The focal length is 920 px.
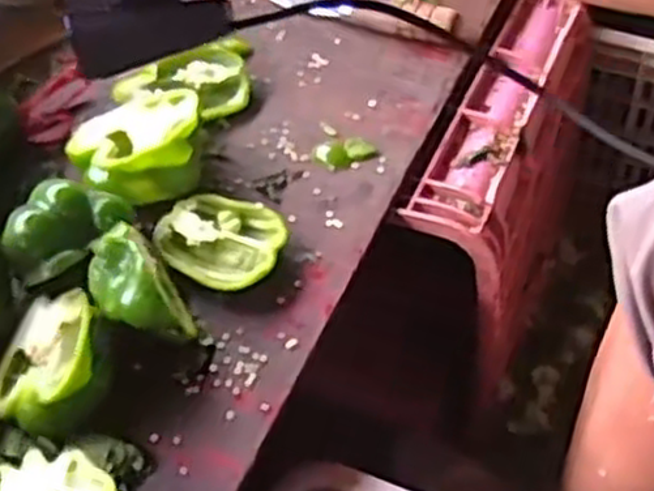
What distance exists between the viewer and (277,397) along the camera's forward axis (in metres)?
0.553

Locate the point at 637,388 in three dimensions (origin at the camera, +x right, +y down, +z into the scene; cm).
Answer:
(19.6, 9.0, 56.6)

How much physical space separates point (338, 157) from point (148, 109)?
0.449 feet

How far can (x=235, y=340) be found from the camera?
57.4 cm

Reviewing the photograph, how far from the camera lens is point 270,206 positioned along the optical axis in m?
0.620

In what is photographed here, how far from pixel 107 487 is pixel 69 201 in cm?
18.9

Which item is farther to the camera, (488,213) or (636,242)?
(488,213)

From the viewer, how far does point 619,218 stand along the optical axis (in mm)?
566

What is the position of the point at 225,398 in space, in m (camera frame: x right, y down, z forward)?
(-0.061, 0.093, 0.554)

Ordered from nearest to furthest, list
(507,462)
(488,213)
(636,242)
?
(636,242) < (488,213) < (507,462)

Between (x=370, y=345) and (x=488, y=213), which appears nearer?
(x=488, y=213)

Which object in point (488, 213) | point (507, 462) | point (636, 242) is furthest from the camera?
point (507, 462)

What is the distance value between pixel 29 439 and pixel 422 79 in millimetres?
373

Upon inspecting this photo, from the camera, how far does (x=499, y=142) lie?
673mm

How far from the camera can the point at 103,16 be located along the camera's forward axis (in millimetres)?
405

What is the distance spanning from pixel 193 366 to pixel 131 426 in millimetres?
52

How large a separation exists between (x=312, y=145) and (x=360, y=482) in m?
0.242

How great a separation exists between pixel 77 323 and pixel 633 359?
33.8 cm

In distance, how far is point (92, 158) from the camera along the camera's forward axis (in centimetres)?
62.2

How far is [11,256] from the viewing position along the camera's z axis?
0.589m

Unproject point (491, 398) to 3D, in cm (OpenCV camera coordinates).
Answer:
(16.2, 15.1, 89.1)

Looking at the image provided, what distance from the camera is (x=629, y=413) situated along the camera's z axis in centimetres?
58.0
